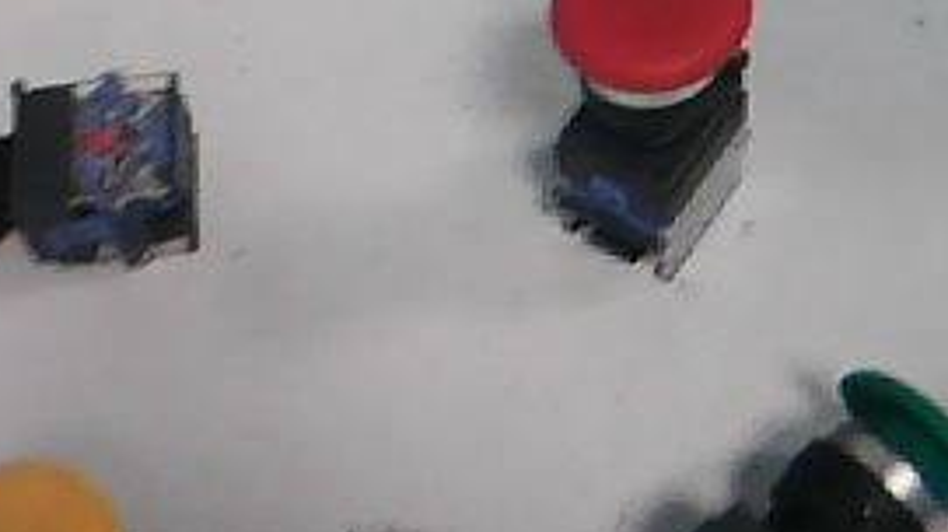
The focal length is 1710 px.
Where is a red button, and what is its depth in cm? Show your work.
Position in the image: (652, 5)
Endpoints: (550, 8), (750, 8)
Apparent span = 750 - 550 = 200 px
True span ≈ 3.7 cm
Distance from the camera = focal length × true span / apparent span = 1710 × 3.7 / 200 = 31.6 cm
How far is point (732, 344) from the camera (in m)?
0.369
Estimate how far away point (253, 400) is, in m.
0.379
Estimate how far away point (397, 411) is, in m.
0.373
